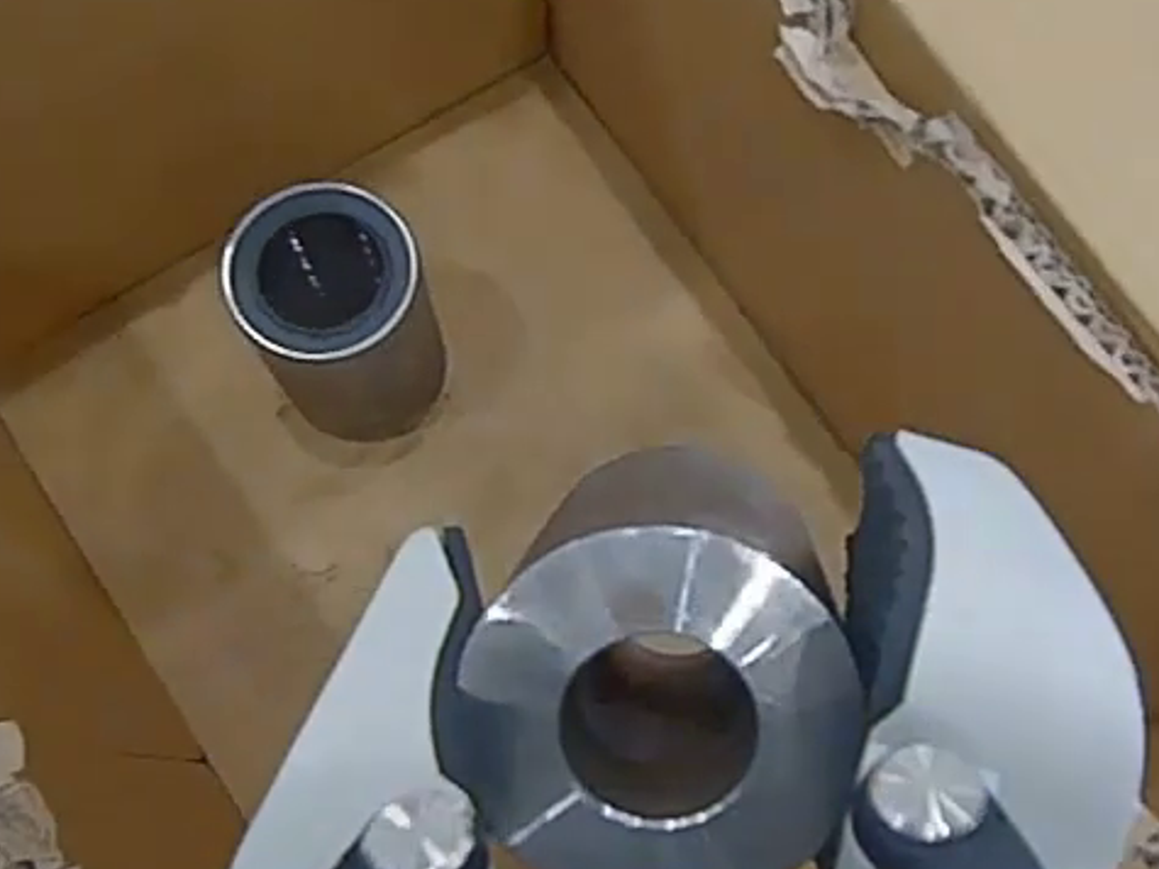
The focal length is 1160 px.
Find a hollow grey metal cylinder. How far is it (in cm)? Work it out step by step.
Pixel: (323, 279)
Edges: (267, 361), (421, 258)
Apparent span = √((421 - 267)² + (361 - 258)²) = 185 px
Physical span ≈ 4.8 cm
Depth = focal length · physical span / apparent span = 1160 · 4.8 / 185 = 30.1 cm
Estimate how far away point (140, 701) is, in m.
0.313
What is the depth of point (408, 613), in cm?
10.4
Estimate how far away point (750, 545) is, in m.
0.099
